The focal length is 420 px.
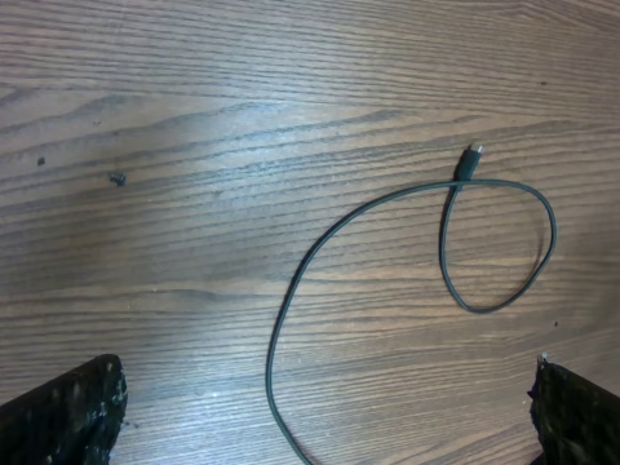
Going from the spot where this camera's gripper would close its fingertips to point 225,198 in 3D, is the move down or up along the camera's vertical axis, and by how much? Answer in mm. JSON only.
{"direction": "up", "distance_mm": 57}

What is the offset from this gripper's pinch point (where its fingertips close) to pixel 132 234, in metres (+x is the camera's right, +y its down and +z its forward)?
(-0.119, -0.033, 0.182)

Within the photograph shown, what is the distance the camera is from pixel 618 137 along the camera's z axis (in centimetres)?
37.3

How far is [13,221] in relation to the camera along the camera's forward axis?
259 millimetres

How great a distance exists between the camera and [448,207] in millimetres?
331

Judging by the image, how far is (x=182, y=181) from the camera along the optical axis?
0.281m

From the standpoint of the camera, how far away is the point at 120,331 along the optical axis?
0.928 feet

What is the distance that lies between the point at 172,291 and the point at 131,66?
14.5cm

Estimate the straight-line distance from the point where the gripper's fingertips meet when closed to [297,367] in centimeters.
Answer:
23.5

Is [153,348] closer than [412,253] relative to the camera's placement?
Yes

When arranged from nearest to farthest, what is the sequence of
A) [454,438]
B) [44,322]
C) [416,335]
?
[44,322] → [416,335] → [454,438]

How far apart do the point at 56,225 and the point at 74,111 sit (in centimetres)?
7.0

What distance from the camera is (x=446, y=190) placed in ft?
1.091

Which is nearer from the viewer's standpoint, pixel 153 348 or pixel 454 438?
pixel 153 348

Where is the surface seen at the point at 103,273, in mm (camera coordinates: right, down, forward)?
(-131, 26, 276)

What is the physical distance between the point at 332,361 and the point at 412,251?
0.107 meters

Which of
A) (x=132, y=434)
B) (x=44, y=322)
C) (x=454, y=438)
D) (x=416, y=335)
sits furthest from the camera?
(x=454, y=438)

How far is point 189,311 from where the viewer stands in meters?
0.293

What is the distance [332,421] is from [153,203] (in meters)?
0.215

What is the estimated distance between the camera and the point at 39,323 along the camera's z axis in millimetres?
270

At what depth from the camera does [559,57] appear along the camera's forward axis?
13.56 inches

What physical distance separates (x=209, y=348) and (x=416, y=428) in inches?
7.59

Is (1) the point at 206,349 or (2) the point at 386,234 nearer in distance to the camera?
(1) the point at 206,349

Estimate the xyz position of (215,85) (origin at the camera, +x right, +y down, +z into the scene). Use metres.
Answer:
(-0.062, -0.096, 0.278)

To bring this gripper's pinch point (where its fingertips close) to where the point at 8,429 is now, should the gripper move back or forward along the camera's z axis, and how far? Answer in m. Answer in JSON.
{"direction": "back", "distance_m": 0.031}

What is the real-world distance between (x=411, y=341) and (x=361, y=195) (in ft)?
0.426

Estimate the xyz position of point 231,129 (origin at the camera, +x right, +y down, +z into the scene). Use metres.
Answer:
(-0.052, -0.069, 0.284)
